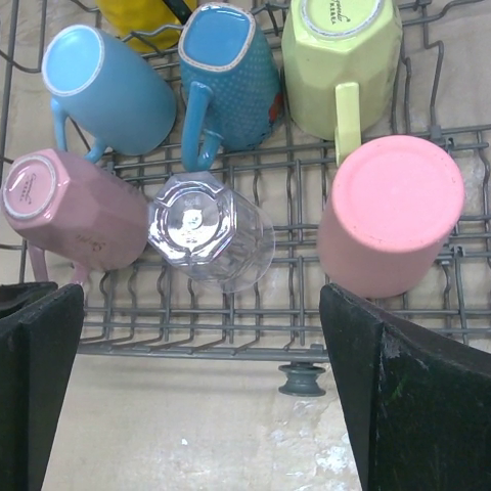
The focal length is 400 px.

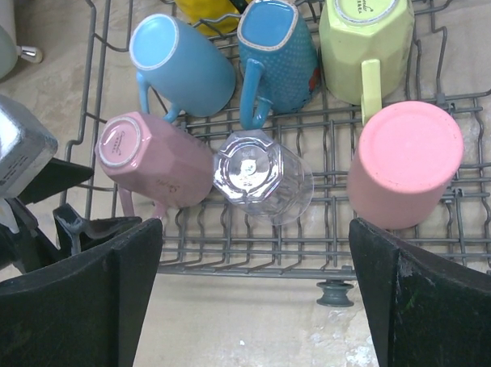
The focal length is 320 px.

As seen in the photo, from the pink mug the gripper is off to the right.
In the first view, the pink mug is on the left.
